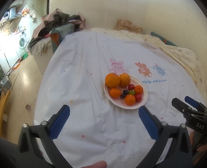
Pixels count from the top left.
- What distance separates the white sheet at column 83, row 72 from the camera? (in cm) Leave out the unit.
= 37.7
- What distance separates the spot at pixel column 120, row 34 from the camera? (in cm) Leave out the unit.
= 95.5
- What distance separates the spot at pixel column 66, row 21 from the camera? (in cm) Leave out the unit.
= 55.0
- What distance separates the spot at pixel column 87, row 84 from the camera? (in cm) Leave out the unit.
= 33.2
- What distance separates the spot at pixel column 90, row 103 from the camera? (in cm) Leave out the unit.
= 27.5
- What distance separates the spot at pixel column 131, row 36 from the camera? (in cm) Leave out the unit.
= 93.9
